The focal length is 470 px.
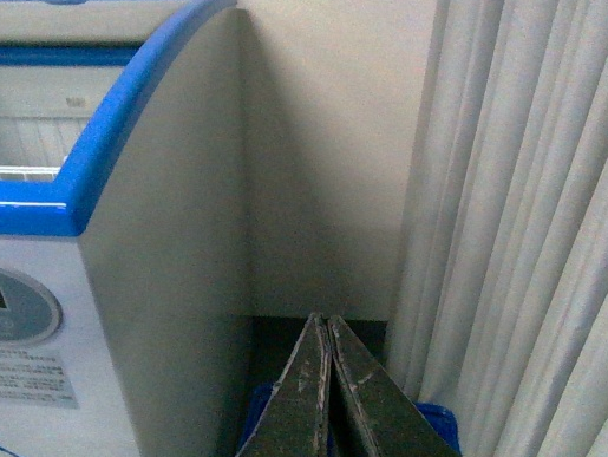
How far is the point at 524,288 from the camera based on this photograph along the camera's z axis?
0.478m

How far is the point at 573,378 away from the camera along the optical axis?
1.255ft

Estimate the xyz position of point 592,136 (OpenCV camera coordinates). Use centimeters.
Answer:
(22.0, -7.0, 36.5)

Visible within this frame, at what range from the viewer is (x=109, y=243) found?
0.329m

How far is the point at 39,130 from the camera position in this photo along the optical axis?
82.5cm

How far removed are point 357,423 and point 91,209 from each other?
0.881ft

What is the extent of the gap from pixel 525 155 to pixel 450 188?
0.160 m

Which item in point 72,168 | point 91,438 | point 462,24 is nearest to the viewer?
point 72,168

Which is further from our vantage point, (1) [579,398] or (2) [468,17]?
(2) [468,17]

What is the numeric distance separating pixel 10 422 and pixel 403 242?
0.634 m

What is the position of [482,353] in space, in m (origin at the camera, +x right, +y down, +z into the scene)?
(0.222, 0.156, 0.596)

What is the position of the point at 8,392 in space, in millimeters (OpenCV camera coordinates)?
(-246, 137, 378)

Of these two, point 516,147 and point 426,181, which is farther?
point 426,181

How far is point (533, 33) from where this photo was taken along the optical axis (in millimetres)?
434

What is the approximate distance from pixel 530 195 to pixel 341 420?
43.7cm

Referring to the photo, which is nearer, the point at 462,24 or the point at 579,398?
the point at 579,398

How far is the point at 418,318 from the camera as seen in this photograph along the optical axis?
30.40 inches

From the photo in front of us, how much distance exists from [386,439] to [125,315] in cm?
33.8

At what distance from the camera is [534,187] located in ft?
1.489

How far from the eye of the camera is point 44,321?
327mm

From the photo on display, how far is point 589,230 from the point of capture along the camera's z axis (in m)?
0.369

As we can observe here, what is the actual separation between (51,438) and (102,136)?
0.936 feet

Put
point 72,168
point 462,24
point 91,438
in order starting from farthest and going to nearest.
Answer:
point 462,24 > point 91,438 > point 72,168
